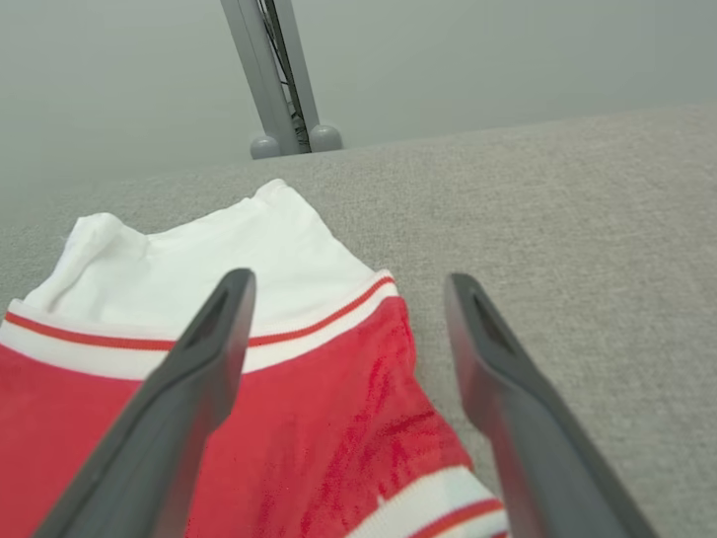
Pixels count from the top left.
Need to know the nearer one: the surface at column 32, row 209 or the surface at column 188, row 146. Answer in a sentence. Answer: That would be the surface at column 32, row 209.
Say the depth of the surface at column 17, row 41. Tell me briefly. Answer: Somewhere near 52.3 centimeters.
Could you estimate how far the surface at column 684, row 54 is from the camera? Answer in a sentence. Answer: That's 50.8 centimeters.
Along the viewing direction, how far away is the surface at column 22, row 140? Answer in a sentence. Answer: Its depth is about 60.5 centimeters.
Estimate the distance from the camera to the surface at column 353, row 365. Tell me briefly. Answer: About 14.8 centimeters.
